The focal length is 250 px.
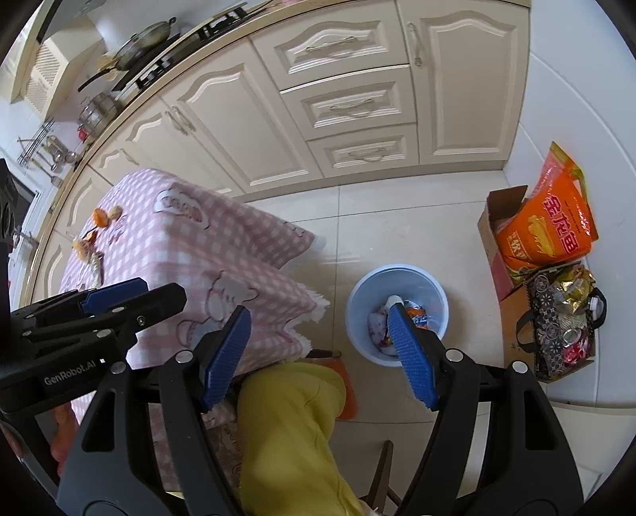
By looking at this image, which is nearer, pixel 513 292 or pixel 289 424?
pixel 289 424

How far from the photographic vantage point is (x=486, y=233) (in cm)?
67.1

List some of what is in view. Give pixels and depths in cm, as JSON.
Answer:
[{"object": "yellow-clad leg", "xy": [290, 429], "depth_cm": 26.9}]

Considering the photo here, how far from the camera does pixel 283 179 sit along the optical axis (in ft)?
3.427

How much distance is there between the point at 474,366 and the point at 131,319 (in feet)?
0.481

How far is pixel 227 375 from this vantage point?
0.258ft

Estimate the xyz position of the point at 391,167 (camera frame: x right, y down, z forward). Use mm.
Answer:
(291, -312, 928)

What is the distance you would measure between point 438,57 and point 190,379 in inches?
31.31

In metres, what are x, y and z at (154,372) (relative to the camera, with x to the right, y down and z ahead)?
(-0.059, 0.046, 0.064)

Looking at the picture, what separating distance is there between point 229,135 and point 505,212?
1.053 m

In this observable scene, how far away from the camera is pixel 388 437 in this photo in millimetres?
582

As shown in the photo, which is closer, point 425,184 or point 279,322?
point 279,322

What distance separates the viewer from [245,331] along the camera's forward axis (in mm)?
105

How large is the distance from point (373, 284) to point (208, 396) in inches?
23.34

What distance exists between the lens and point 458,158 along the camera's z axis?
0.816m

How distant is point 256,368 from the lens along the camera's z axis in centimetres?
34.6

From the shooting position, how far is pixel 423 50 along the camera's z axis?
46.7 cm

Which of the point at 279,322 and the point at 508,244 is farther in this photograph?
the point at 508,244
